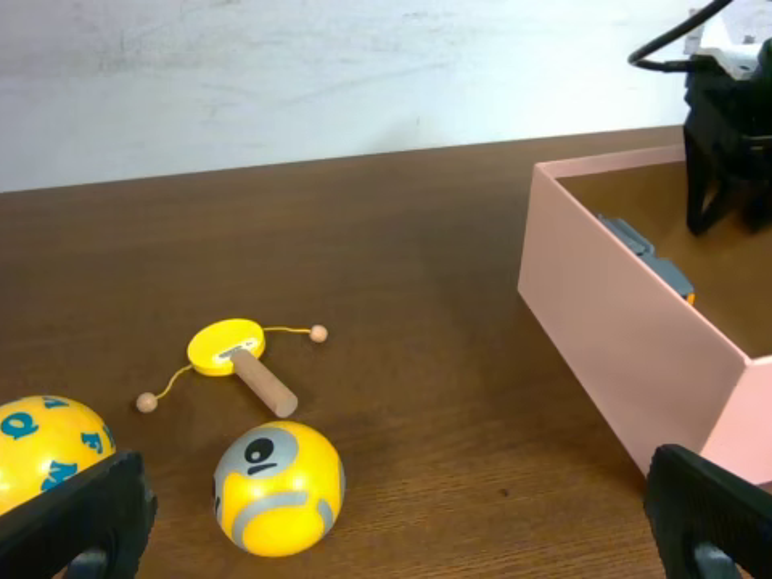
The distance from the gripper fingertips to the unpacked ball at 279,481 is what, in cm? 13.3
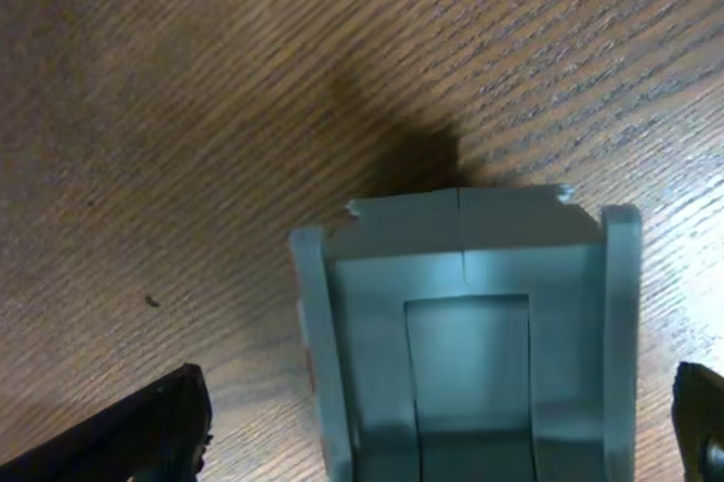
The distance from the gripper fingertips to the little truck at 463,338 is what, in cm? 3.0
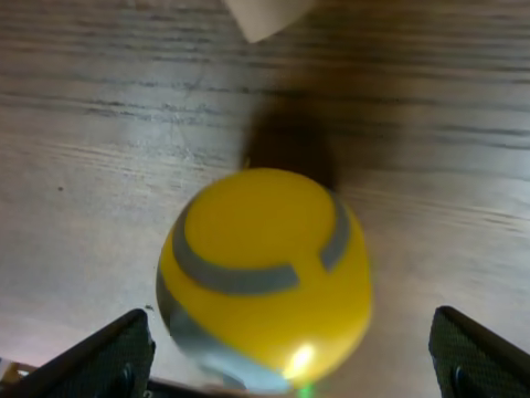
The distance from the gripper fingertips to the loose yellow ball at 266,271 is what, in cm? 2.9
